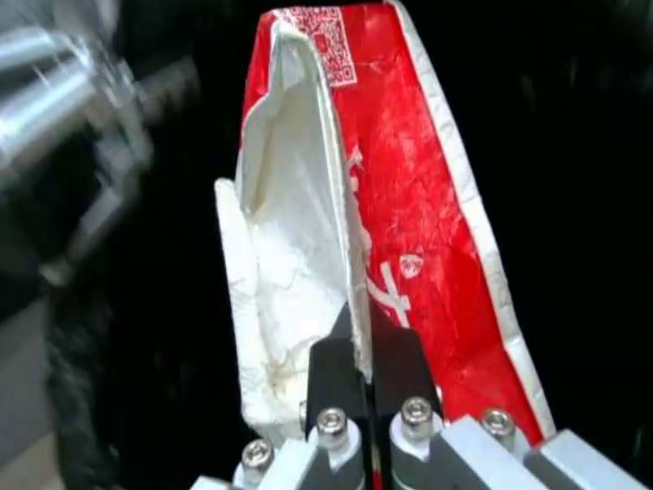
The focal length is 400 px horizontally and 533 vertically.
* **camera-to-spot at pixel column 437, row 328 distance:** 12.7 cm
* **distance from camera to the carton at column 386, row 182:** 13.6 cm
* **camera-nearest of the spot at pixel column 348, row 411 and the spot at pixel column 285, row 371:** the spot at pixel column 348, row 411
